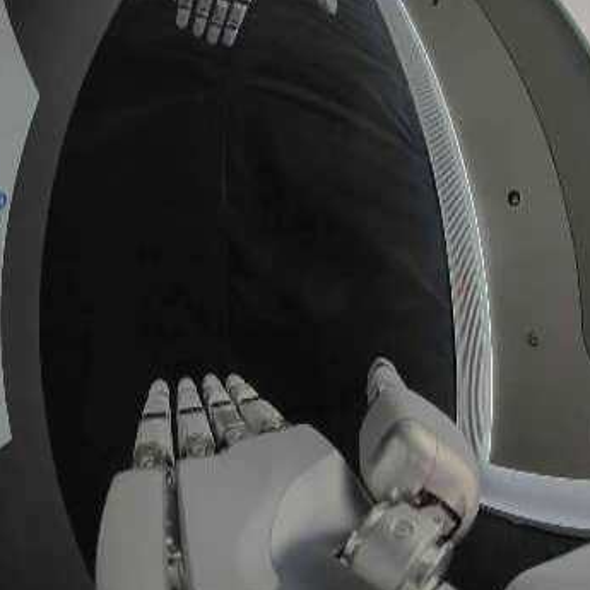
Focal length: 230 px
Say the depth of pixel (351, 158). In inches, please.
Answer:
36.1
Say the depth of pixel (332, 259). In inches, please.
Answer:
31.2
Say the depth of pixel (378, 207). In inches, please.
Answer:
35.3
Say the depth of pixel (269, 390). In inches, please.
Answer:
22.9
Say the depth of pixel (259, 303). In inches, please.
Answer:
24.1
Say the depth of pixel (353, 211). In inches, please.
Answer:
33.8
